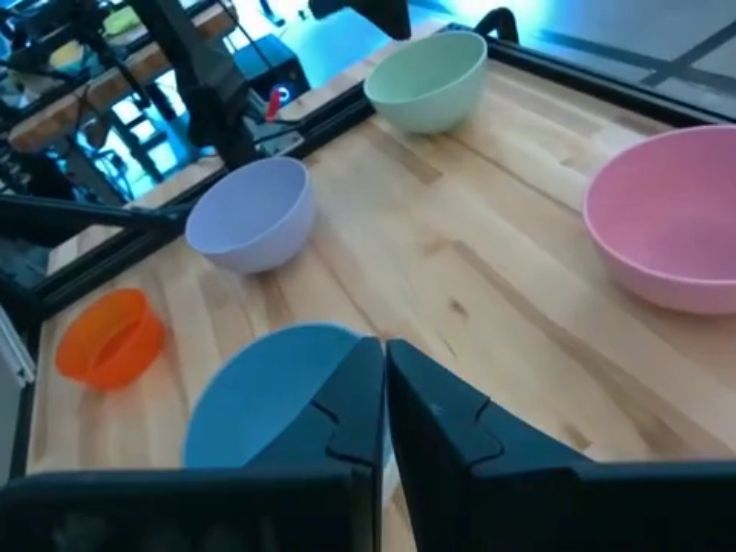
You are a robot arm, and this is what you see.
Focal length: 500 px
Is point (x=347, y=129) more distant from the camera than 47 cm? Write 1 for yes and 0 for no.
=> 1
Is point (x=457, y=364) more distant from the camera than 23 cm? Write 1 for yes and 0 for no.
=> 1
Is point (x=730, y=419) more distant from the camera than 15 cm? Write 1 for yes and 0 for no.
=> 1
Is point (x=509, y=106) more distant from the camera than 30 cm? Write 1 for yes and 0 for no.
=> 1
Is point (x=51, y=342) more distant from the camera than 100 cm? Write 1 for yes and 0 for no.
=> 0
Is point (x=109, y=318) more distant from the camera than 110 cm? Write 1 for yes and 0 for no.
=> 0
